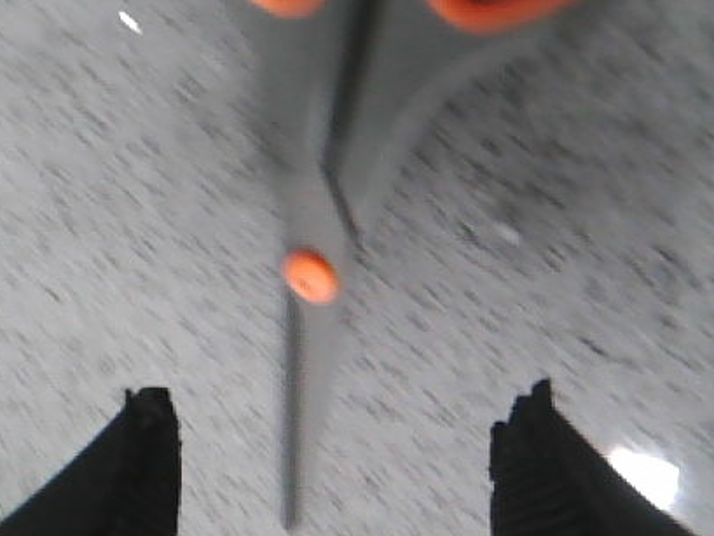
Is the gripper going to be short of the scissors even after moving 3 cm in the direction it points? Answer yes or no.
=> yes
How much left-right adjustment before the fingers are lined up with the scissors?
=> right: 0.6 cm
